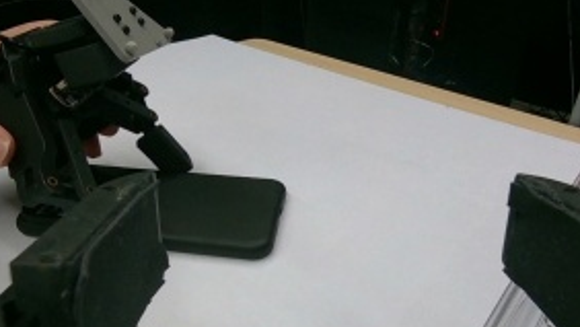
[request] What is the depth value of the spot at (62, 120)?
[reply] It's about 24.9 centimetres away.
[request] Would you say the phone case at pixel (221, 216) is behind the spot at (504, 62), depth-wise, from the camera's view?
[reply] Nope
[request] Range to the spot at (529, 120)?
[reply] I'd say 49.2 centimetres.
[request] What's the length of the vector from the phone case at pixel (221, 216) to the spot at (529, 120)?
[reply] roughly 38.2 centimetres
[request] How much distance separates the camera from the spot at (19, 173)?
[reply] Looks like 23.4 centimetres.
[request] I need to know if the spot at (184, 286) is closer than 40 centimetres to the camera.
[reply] Yep
